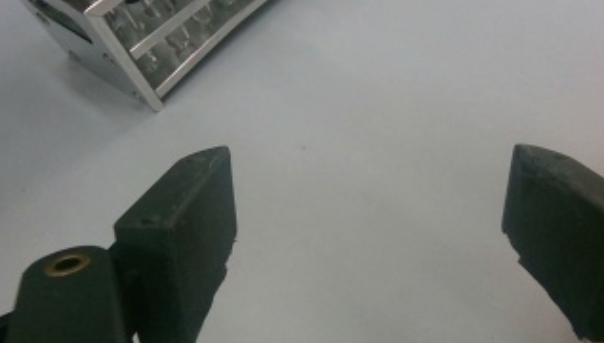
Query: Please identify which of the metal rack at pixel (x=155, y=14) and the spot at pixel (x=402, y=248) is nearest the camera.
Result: the spot at pixel (x=402, y=248)
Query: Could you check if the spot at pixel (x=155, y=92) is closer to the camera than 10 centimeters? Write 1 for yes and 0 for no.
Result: 0
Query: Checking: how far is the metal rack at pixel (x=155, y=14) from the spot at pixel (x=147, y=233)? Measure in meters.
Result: approx. 0.200 meters
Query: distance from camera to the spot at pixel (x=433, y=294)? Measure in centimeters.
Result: approx. 17.3 centimeters
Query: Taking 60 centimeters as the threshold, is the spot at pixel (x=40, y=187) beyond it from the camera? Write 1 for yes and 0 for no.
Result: 0
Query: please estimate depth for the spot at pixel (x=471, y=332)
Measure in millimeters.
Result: approx. 162 millimeters
